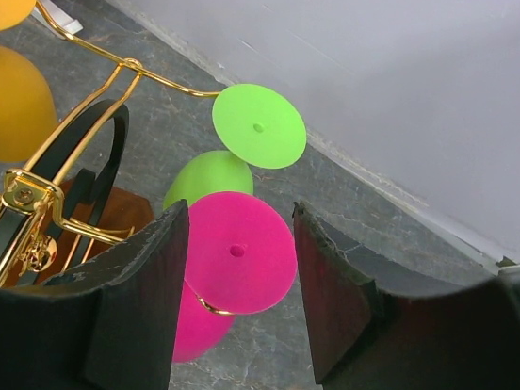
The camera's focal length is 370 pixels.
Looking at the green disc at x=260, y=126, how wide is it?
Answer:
7.4cm
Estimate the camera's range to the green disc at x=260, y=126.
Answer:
27.3cm
